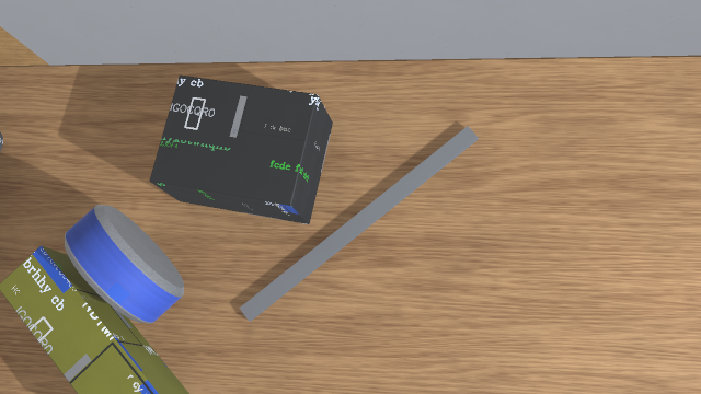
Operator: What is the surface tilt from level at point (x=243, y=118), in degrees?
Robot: 0
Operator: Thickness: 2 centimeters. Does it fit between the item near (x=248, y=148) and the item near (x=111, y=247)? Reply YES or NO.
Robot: YES
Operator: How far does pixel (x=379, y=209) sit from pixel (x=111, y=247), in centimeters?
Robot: 18
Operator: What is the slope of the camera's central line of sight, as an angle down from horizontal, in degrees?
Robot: 72
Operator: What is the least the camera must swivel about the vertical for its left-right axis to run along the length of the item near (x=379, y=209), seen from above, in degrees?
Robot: 38
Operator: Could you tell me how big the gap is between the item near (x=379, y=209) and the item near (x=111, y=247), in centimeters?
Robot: 4
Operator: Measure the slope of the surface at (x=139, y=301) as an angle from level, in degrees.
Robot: 60
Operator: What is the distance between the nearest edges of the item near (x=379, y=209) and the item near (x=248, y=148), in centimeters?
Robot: 2
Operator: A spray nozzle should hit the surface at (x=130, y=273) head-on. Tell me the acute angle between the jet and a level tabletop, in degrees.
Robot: 56
